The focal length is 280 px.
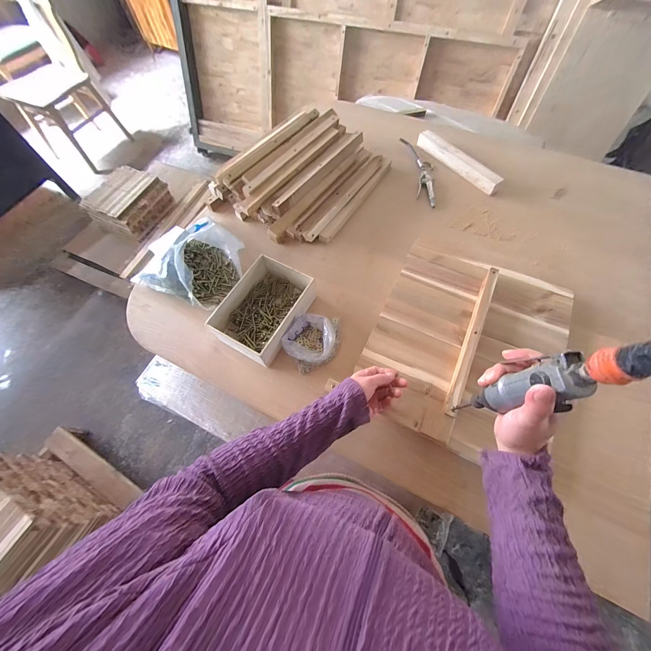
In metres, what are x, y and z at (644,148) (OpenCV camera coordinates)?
(1.947, -1.079, 1.716)

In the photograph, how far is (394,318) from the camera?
1.903 ft

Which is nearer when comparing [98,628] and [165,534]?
[98,628]

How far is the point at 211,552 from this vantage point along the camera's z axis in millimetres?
203

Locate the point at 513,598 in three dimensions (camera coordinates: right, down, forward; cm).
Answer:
(18.4, 26.8, 27.6)

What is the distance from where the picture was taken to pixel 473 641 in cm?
20.4

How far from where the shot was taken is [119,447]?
4.092 ft

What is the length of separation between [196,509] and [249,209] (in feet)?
1.844

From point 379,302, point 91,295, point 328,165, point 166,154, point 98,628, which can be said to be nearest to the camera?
point 98,628

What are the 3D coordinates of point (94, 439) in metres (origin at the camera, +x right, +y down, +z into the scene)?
(-1.014, 0.502, 1.235)

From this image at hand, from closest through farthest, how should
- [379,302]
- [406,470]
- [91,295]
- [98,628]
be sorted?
[98,628], [406,470], [379,302], [91,295]

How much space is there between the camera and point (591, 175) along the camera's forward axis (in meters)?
0.747

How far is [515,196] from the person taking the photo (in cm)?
75.4

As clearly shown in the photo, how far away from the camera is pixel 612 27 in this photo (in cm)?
106.6

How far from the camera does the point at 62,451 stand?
3.786 feet

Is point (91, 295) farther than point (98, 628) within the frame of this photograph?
Yes

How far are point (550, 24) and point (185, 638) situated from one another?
202.1 centimetres

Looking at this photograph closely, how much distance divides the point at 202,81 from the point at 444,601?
261.0cm

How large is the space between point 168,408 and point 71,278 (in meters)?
1.587

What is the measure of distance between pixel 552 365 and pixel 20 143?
2895 mm

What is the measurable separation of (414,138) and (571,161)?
432mm

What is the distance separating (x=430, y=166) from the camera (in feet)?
2.603
